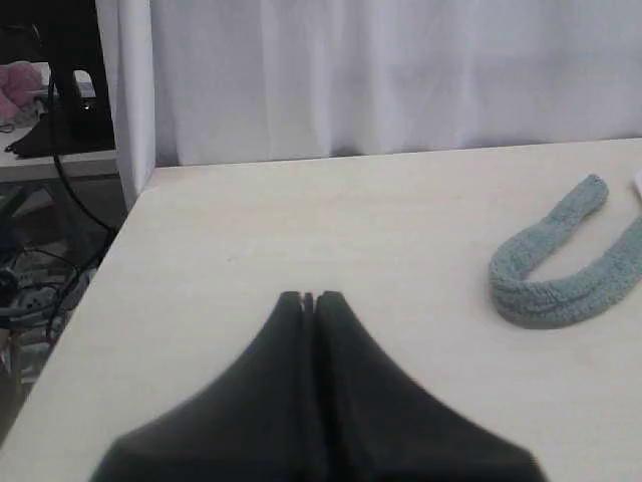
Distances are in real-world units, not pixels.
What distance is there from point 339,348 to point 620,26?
0.720 m

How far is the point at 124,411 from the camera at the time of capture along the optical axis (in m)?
0.339

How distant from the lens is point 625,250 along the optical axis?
460 millimetres

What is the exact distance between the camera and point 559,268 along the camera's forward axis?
448mm

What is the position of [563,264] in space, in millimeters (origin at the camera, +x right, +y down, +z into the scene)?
(222, 42, 453)

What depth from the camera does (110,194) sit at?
79.3 centimetres

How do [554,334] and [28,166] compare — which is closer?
[554,334]

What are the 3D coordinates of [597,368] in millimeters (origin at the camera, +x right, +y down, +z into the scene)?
(195, 105, 350)

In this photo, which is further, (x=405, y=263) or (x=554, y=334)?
(x=405, y=263)

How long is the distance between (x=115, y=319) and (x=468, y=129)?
0.517 metres

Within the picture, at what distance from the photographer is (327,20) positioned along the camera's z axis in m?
0.600

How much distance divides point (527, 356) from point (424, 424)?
33.5 centimetres

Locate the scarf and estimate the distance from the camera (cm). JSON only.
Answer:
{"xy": [558, 301], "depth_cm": 38.2}

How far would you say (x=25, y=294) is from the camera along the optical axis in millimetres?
1568

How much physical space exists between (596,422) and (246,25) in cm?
52.5

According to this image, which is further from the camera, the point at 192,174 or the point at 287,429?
the point at 192,174

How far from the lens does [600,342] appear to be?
370 millimetres

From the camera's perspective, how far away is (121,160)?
65.8cm
